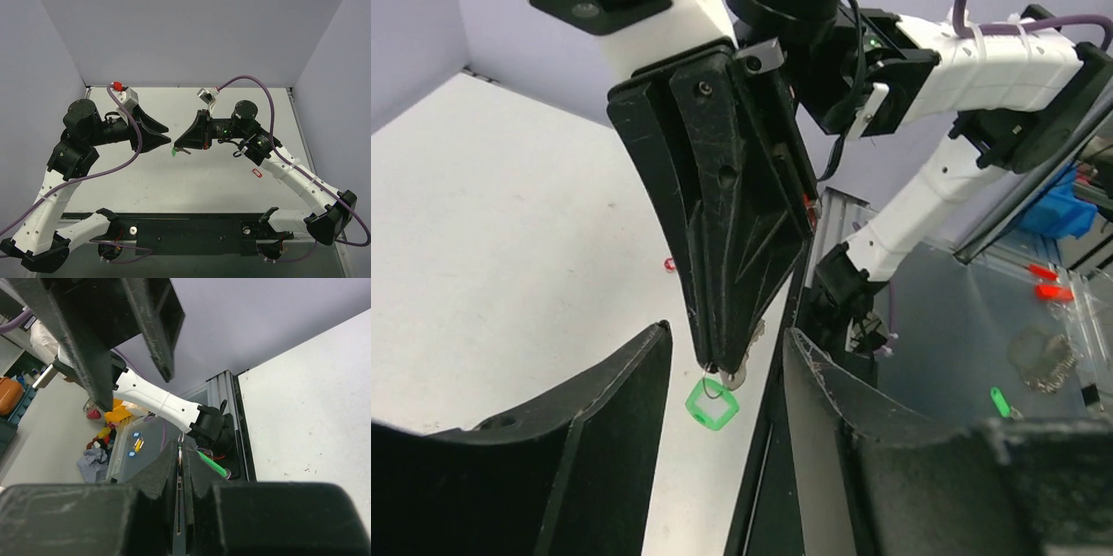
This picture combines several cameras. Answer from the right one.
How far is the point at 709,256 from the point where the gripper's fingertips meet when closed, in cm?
4.9

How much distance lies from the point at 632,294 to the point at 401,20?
1.893ft

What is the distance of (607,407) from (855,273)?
0.53m

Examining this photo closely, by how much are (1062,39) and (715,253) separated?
1.216ft

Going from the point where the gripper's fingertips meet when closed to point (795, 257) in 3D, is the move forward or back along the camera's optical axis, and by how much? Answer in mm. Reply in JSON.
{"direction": "forward", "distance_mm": 74}

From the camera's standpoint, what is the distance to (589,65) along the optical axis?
0.82 meters

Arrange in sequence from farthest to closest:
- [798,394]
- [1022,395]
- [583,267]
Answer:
[1022,395] > [583,267] > [798,394]

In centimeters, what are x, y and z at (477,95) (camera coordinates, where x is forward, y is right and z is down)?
(82.4, -48.0, -34.3)

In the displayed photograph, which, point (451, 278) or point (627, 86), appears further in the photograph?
point (451, 278)

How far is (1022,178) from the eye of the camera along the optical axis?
750 millimetres

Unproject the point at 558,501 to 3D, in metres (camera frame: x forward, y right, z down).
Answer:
(0.063, -0.025, 0.031)

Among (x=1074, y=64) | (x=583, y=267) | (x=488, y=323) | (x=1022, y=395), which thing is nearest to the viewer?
(x=1074, y=64)

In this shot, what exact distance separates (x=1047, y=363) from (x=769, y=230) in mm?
781

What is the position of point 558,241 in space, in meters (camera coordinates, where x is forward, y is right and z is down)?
(0.678, -0.271, -0.062)

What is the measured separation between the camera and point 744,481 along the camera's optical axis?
1.774ft

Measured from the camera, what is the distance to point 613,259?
2.240ft

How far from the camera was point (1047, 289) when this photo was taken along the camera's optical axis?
87.3 cm

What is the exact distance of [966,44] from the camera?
1.053 feet

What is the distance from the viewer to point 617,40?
0.19m

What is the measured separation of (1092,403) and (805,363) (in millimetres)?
863

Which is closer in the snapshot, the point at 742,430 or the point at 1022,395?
the point at 742,430

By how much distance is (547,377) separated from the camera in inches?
21.87

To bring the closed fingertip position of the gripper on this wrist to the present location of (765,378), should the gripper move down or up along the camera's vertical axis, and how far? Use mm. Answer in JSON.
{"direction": "down", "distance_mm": 114}

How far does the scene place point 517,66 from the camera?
0.86 metres

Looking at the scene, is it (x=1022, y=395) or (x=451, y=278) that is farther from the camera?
(x=1022, y=395)

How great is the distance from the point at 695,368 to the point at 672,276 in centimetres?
15.5

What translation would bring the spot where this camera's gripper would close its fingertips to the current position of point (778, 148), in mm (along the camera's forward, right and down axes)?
(56, 22, -78)
